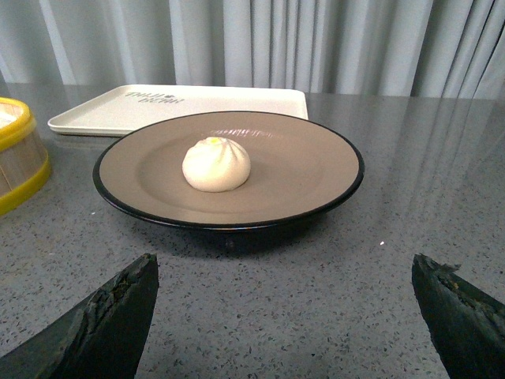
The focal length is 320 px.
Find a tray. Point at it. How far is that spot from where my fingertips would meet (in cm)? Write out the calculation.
Where the fingertips would meet: pixel (277, 263), depth: about 10.0 cm
Tray: pixel (127, 108), depth: about 56.0 cm
Ahead = object depth - fingertip depth = 56.0 - 10.0 = 46.0 cm
Right of the fingertips: about -23.3 cm
Down from the fingertips: about -17.4 cm
Distance = sqrt(ahead^2 + right^2 + down^2) = sqrt(46.0^2 + (-23.3)^2 + (-17.4)^2) = 54.4 cm
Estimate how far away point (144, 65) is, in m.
0.700
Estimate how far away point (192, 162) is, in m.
0.259
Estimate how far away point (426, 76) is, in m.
0.658
